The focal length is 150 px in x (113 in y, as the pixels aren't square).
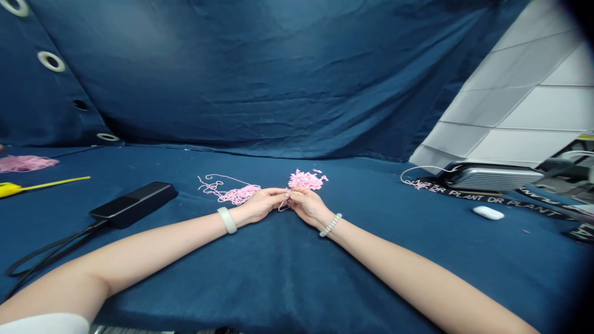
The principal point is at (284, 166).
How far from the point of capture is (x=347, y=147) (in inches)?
25.93

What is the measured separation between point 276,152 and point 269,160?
0.074 m

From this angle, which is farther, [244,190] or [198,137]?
[198,137]

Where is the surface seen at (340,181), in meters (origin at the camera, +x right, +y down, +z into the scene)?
(0.194, 0.068, 0.509)

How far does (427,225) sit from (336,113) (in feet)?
1.774

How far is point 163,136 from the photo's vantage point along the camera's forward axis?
70.0cm

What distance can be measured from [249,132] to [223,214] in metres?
0.513

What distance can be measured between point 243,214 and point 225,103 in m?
0.556

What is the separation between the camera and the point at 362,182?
50.7 cm

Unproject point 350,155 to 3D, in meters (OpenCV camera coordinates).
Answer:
(0.322, -0.073, 0.718)

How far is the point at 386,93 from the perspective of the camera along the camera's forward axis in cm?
52.4

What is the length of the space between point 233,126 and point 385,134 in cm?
66.2

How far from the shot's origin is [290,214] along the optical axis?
345 millimetres

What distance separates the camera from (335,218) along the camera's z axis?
0.271m

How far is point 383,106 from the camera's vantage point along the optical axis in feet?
1.803

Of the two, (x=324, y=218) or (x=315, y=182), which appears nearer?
(x=324, y=218)

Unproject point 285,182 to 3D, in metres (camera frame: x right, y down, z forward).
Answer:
(0.000, 0.069, 0.477)

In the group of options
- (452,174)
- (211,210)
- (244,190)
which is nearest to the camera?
(211,210)

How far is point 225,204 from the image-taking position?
0.369 m

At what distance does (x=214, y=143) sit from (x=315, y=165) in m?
0.548

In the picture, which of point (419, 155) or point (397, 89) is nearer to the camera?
point (397, 89)

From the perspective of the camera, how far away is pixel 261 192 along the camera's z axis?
338 millimetres

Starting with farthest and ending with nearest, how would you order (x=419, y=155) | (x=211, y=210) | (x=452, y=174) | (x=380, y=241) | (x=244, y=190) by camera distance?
1. (x=419, y=155)
2. (x=452, y=174)
3. (x=244, y=190)
4. (x=211, y=210)
5. (x=380, y=241)
